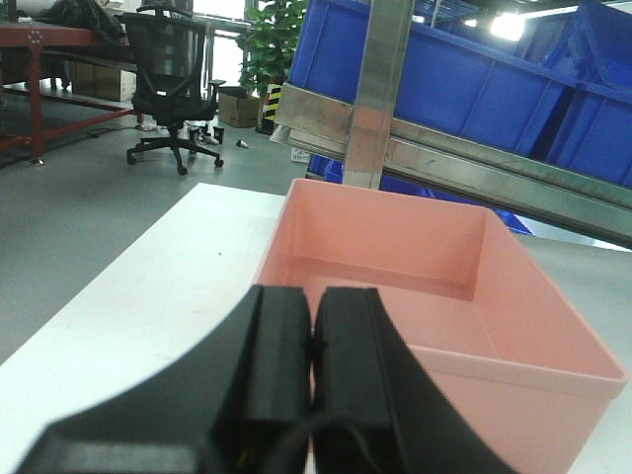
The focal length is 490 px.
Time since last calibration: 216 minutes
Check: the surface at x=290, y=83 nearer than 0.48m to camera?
nope
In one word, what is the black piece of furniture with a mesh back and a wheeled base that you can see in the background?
Chair
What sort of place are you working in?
I'm in an indoor workshop or storage area with a grey floor.
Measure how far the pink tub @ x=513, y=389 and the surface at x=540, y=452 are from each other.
0.06m
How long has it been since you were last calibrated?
It has been 216 minutes since my last calibration.
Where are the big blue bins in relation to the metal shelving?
The big blue bins are on the metal shelf.
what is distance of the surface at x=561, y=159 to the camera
0.87m
